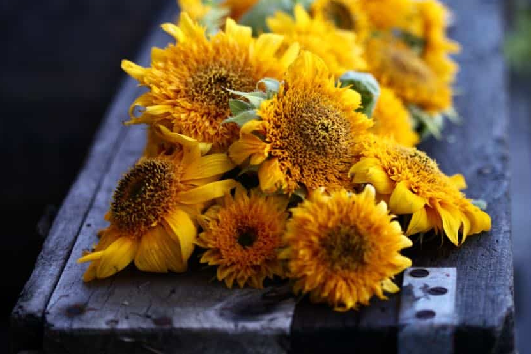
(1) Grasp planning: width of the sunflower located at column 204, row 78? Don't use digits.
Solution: One hundred forty-six millimetres
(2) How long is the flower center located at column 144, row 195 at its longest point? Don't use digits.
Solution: Sixty-five millimetres
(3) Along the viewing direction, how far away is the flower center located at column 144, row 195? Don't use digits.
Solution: Nine hundred thirty-three millimetres
